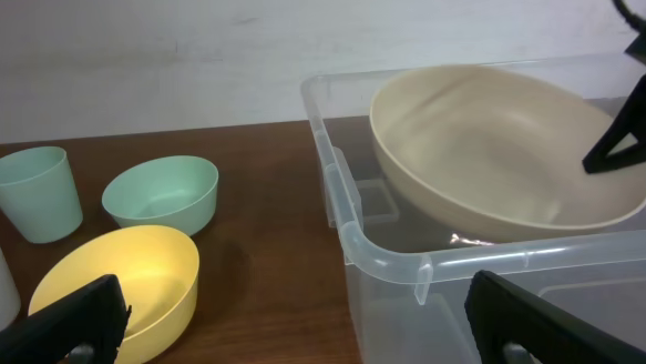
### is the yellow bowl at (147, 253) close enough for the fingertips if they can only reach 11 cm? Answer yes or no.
No.

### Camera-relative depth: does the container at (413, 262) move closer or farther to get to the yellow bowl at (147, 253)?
farther

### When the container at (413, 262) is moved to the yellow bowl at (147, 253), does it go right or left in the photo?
left

